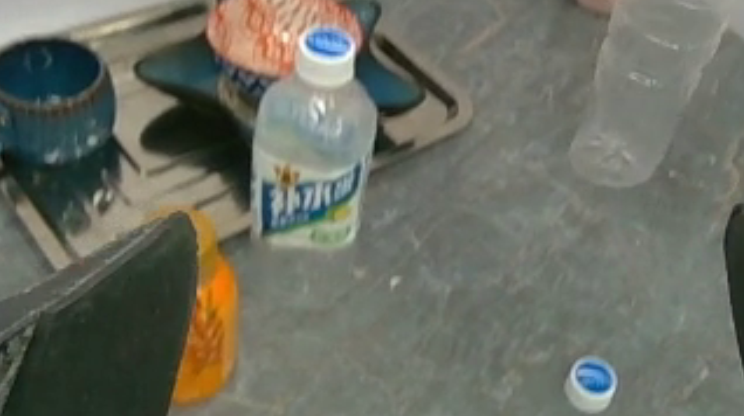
1. To shift the view from the bottle at (314,118) toward the dark blue mug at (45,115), should the camera pan right or left?
left
2. If the column index for the dark blue mug were accidentally copied from the bottle at (314,118), would it be too large or too small, with columns numbered left to right?
too large
3. Which side of the shiny metal tray at (174,153) would you tap to send it toward the middle of the picture, right or left?
left
